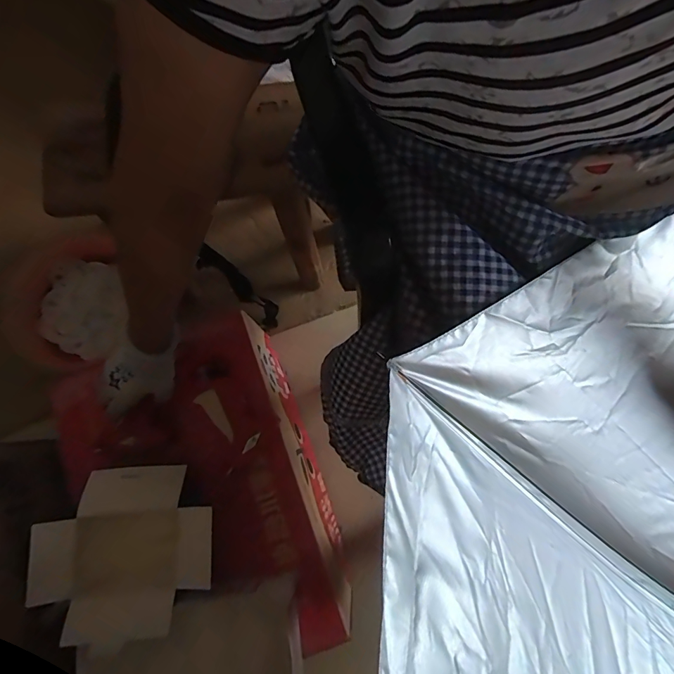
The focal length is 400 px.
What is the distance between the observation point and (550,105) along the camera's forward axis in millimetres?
191

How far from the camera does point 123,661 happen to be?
1.425 ft

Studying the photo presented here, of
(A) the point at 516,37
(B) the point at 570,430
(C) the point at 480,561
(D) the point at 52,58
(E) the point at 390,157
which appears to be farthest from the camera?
(D) the point at 52,58

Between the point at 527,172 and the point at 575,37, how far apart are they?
117 mm

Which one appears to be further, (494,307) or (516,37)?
(494,307)

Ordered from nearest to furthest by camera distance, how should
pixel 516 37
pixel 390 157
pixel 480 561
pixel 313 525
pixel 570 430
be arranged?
pixel 516 37, pixel 480 561, pixel 570 430, pixel 390 157, pixel 313 525

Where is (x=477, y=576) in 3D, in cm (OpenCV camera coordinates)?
(6.4, 11.0, 18.6)

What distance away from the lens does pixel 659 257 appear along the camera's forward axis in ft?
1.152

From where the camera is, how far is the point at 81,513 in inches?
19.57

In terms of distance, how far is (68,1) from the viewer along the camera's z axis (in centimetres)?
129.7

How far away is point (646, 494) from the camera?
28.2cm

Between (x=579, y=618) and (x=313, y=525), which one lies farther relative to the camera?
(x=313, y=525)

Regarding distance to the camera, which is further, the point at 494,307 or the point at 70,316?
the point at 70,316

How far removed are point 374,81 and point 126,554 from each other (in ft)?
1.813

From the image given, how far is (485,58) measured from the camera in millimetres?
179

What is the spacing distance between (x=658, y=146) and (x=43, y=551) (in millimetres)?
693

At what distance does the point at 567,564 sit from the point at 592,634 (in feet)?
0.107

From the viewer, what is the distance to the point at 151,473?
0.525 m

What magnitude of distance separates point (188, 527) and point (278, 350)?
0.365 meters

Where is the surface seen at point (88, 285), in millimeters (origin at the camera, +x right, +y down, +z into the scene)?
(-445, -93, 726)

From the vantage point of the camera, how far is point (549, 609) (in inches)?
7.92

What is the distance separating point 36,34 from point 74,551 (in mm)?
1546

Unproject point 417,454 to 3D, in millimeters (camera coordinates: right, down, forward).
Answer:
(43, 62, 215)
